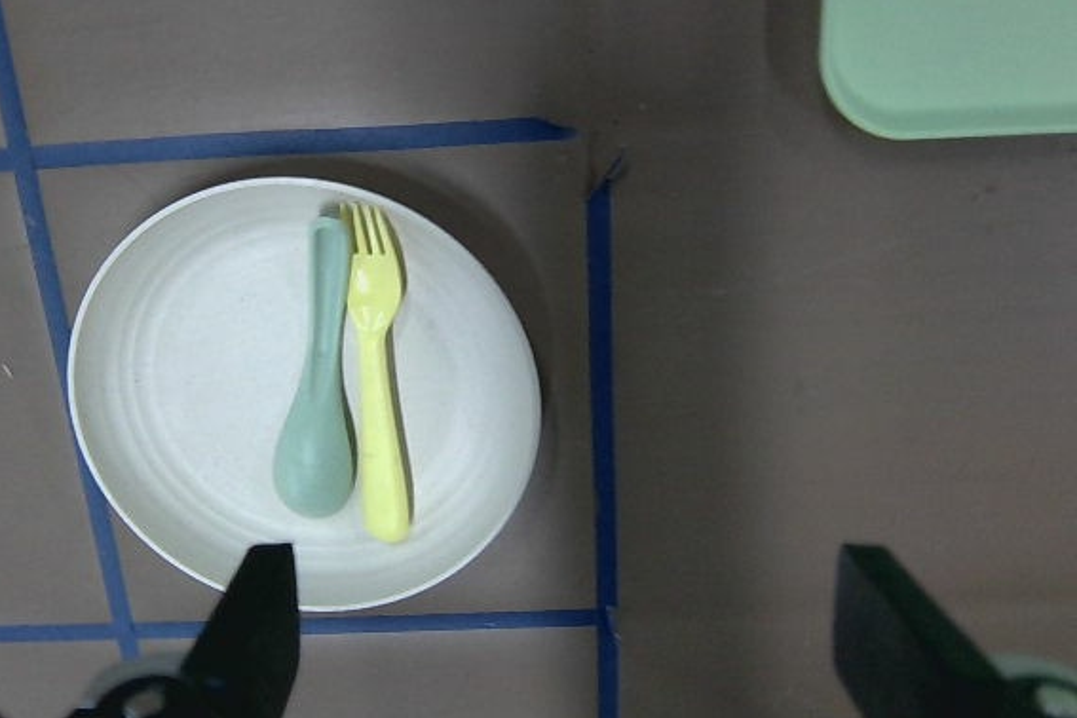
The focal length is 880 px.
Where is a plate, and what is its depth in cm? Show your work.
Position in the image: (192, 320)
Opposite edges: (73, 337), (537, 447)
Apparent size = sqrt((537 - 73)^2 + (447 - 337)^2) = 477 px
Physical size ≈ 20.3 cm
Depth = focal length * physical size / apparent size = 880 * 20.3 / 477 = 37.5 cm
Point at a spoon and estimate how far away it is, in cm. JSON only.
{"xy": [314, 460], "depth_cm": 39.1}
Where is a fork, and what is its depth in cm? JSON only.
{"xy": [375, 291], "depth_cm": 36.7}
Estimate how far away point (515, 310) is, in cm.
38.4
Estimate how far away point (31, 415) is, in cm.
40.4
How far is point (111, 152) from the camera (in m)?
0.366
